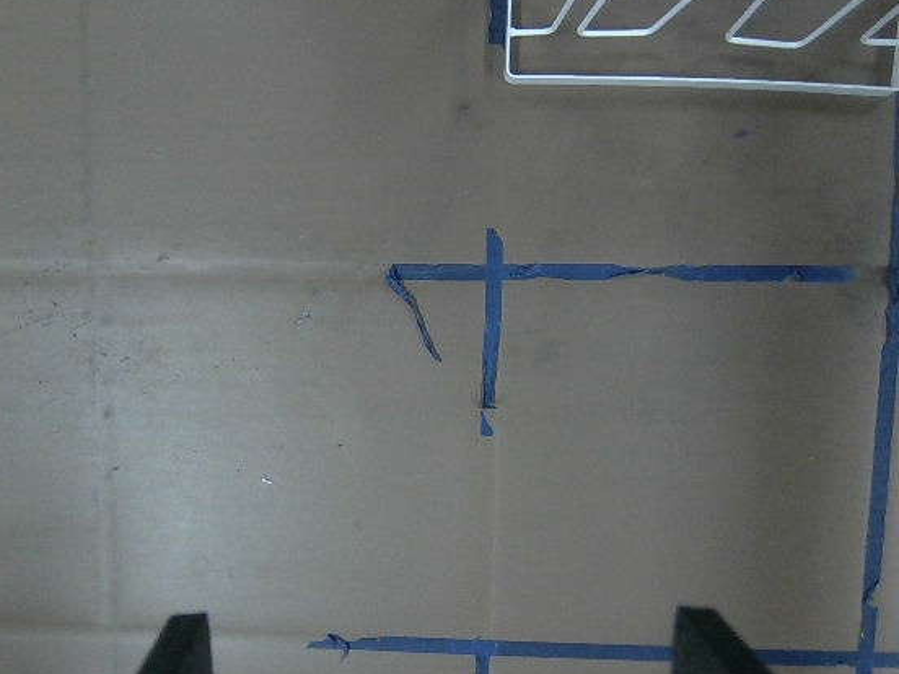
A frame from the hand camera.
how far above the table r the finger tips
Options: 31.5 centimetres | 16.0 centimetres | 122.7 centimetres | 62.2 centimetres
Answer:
31.5 centimetres
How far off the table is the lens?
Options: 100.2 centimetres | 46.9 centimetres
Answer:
46.9 centimetres
